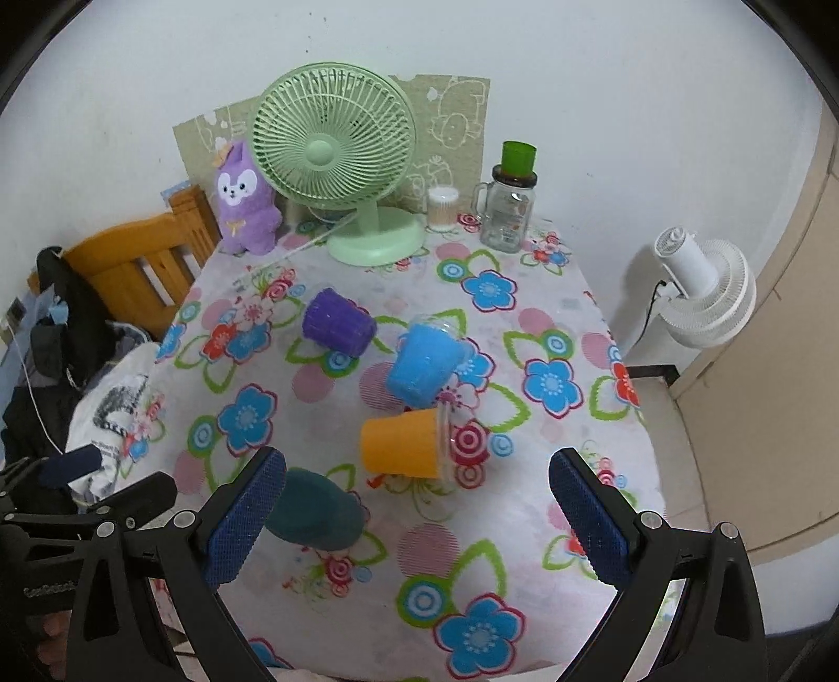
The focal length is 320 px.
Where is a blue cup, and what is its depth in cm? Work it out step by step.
Position in the image: (423, 364)
Edges: (400, 344), (447, 383)
Apparent size = √((447 − 400)² + (383 − 344)²) = 61 px
Physical size ≈ 6.5 cm
Depth = focal length × physical size / apparent size = 320 × 6.5 / 61 = 34.1 cm
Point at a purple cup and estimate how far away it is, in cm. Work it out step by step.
Position in the image: (339, 321)
Edges: (325, 347), (352, 301)
Apparent size = √((352 − 325)² + (347 − 301)²) = 53 px
Physical size ≈ 6.4 cm
Depth = focal length × physical size / apparent size = 320 × 6.4 / 53 = 38.6 cm
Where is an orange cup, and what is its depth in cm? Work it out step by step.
Position in the image: (402, 443)
Edges: (400, 414), (400, 476)
Apparent size = 476 − 414 = 62 px
Physical size ≈ 5.8 cm
Depth = focal length × physical size / apparent size = 320 × 5.8 / 62 = 29.9 cm
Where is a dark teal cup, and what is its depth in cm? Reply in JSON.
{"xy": [314, 510], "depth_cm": 19.4}
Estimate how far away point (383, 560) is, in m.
0.266
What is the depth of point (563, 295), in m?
0.469
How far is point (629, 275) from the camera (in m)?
0.737
